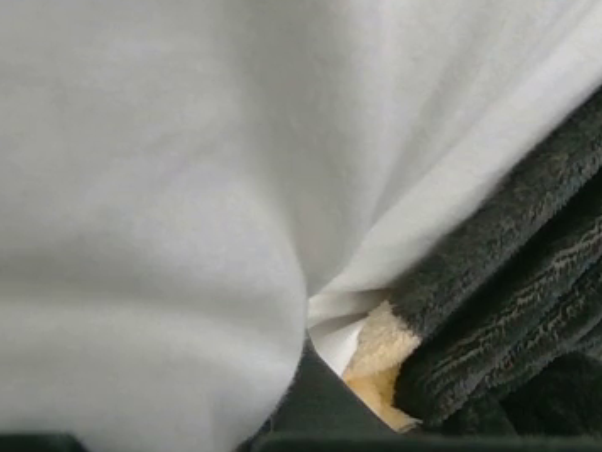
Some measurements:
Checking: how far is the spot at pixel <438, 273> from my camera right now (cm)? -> 15.3 cm
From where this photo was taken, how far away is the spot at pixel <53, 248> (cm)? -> 7.8 cm
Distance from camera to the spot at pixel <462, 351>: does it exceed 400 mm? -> No
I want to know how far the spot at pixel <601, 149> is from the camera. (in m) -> 0.151 m
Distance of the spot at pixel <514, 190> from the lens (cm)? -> 15.1 cm
